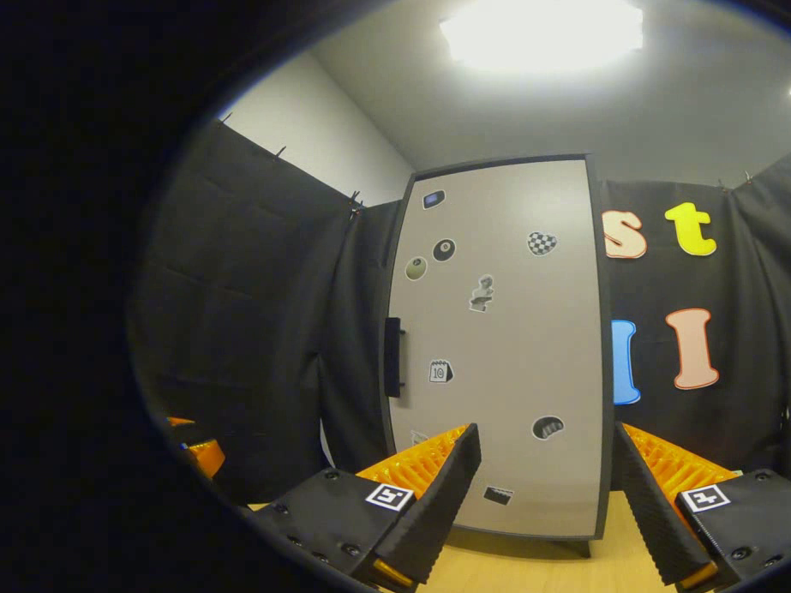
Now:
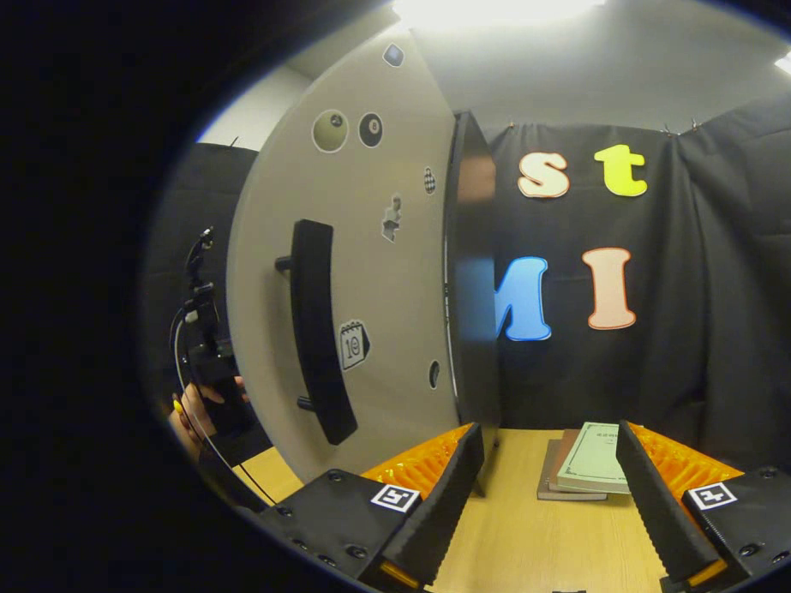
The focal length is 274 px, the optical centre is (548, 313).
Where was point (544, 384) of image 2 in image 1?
hidden
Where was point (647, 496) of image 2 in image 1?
on the gripper
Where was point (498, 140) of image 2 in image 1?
hidden
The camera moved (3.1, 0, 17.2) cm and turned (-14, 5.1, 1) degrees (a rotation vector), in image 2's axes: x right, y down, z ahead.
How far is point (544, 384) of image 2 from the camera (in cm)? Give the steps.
In image 1: hidden, so can't triangulate
Depth by eye ≈ 96.6 cm
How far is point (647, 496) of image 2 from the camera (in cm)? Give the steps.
In image 1: it moves with the camera, so can't triangulate
Depth by eye ≈ 8.2 cm
